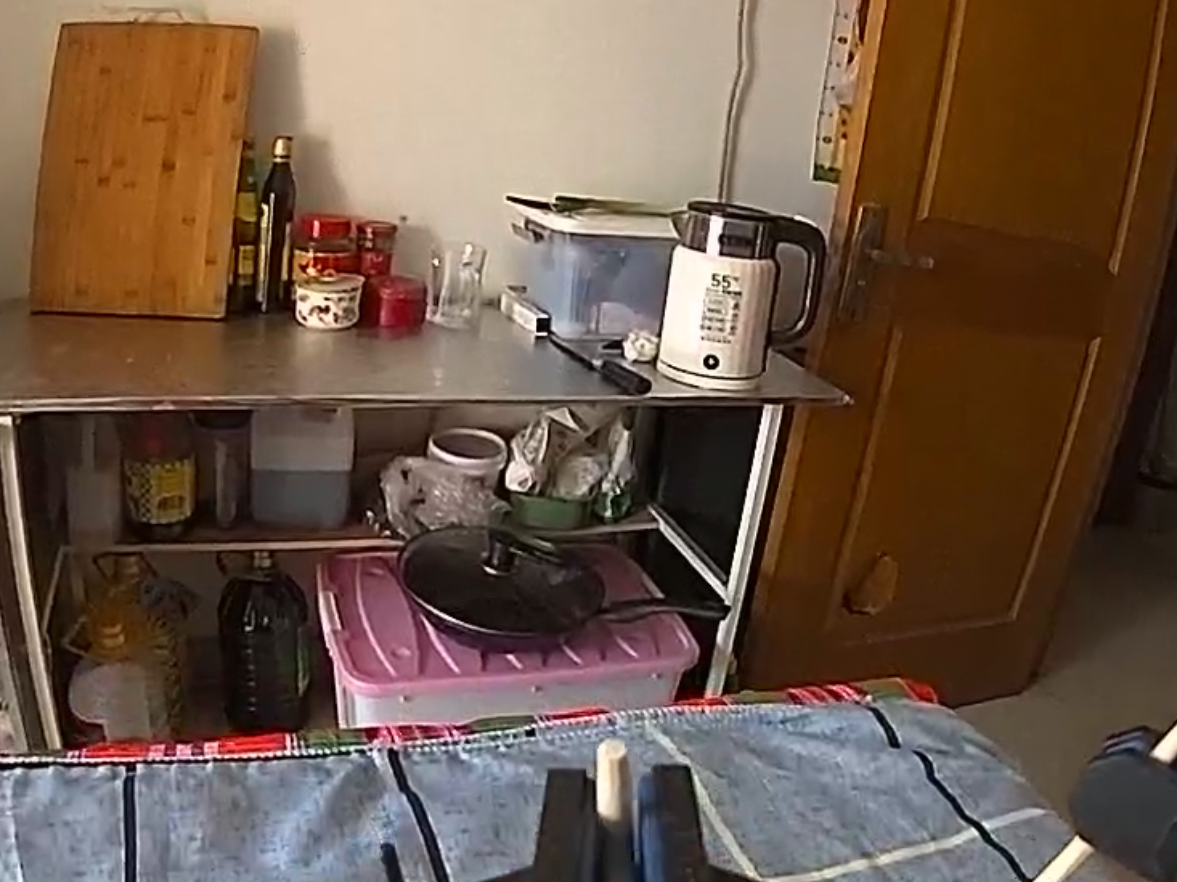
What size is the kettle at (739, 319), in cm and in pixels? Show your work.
Real span ≈ 23.8 cm
Opposite edges: (731, 384), (755, 209)
Apparent span = √((755 - 731)² + (384 - 209)²) = 177 px
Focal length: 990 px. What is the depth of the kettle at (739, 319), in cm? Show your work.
Distance from the camera = focal length × real span / apparent span = 990 × 23.8 / 177 = 133.1 cm
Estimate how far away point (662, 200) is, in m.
1.638
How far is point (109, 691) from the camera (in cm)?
131.7
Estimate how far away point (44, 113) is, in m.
1.200
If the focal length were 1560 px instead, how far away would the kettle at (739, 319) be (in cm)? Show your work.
Distance from the camera = focal length × real span / apparent span = 1560 × 23.8 / 177 = 209.8 cm
